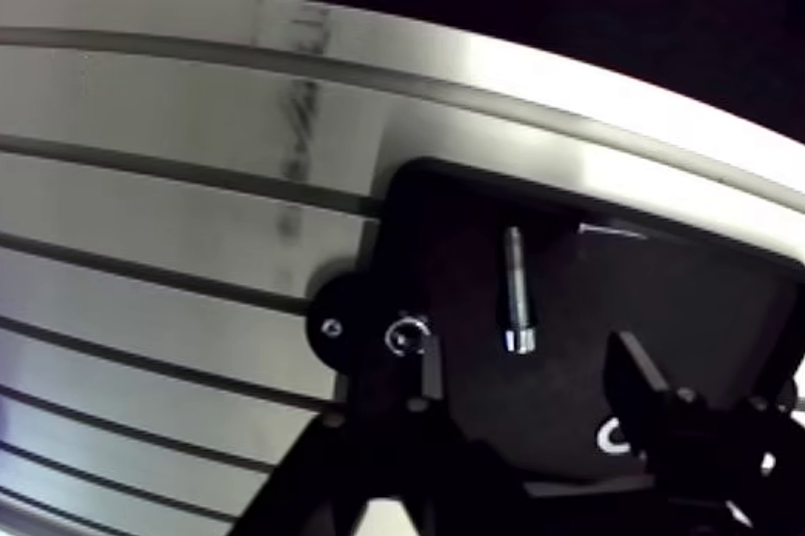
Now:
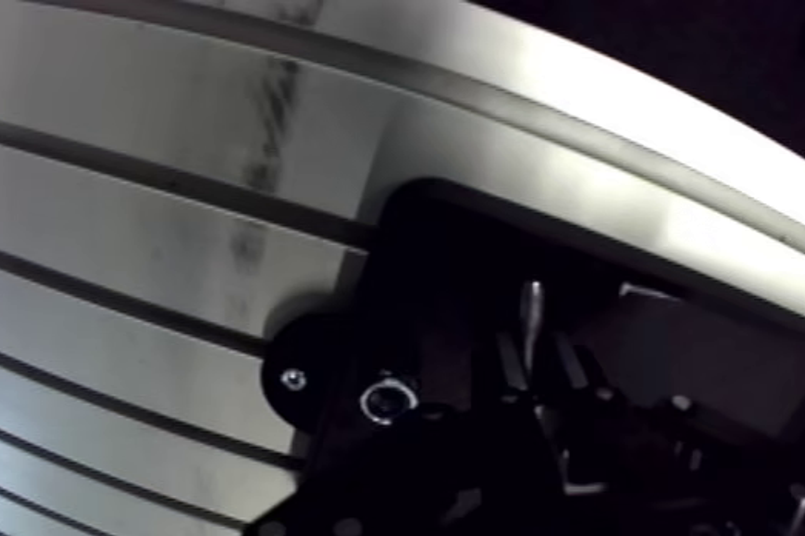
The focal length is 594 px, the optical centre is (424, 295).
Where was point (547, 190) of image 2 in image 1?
[514, 159]
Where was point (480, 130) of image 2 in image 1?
[458, 118]
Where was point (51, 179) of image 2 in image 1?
[125, 187]
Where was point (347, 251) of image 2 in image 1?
[365, 222]
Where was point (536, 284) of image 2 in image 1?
[514, 229]
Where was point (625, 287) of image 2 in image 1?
[582, 227]
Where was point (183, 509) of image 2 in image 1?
[244, 464]
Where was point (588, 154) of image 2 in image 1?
[543, 128]
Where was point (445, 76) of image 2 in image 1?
[427, 81]
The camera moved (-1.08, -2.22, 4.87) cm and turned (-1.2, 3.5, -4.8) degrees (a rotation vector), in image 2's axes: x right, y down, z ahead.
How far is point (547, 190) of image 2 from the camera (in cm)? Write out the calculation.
Match in image 1: (514, 159)
Lens distortion: small
Corrected for the turn = (514, 159) rotated by (1.2, -3.5, 4.8) degrees = (489, 153)
Shift in x = 489 - 547 = -58 px
Pixels from centre = 489 - 424 = 65 px
Depth = (focal length * move right - pixels from centre * move ahead) / shift = (594 * (-1.08) - 65 * 4.87) / (-58) = (-641.52 - 316.55) / (-58) = -958.07 / (-58) = 16.5 cm
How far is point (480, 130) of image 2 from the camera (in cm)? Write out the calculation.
Match in image 1: (458, 118)
Lens distortion: small
Corrected for the turn = (458, 118) rotated by (1.2, -3.5, 4.8) degrees = (437, 107)
Shift in x = 437 - 480 = -43 px
Pixels from centre = 437 - 424 = 13 px
Depth = (focal length * move right - pixels from centre * move ahead) / shift = (594 * (-1.08) - 13 * 4.87) / (-43) = (-641.52 - 63.31) / (-43) = -704.83 / (-43) = 16.4 cm
